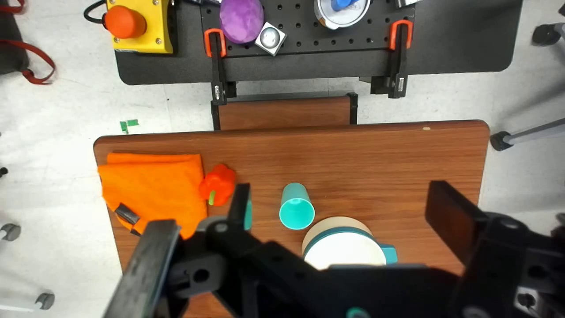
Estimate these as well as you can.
**Find a black bench. Give the pixel, then the depth in cm. Answer in JSON.**
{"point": [309, 71], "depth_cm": 49.4}

